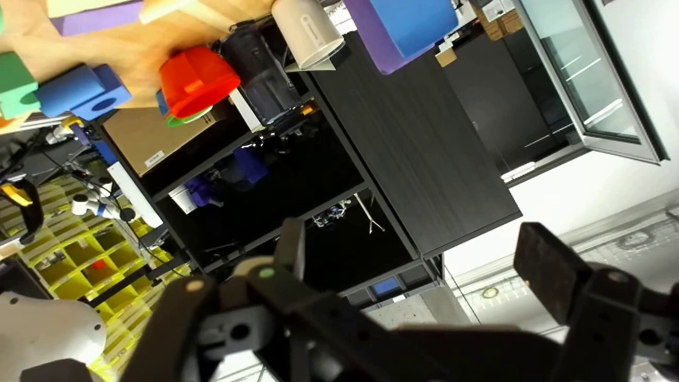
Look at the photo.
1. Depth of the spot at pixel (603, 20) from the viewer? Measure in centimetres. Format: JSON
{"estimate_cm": 274.0}
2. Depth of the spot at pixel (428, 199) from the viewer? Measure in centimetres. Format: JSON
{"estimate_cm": 136.7}
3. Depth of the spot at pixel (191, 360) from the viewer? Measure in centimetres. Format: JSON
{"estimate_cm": 8.4}
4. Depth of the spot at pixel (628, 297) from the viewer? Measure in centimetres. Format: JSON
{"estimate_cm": 10.5}
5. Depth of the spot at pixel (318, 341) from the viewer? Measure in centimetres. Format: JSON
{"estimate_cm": 8.5}
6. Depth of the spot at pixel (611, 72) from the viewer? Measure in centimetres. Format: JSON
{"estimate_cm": 273.5}
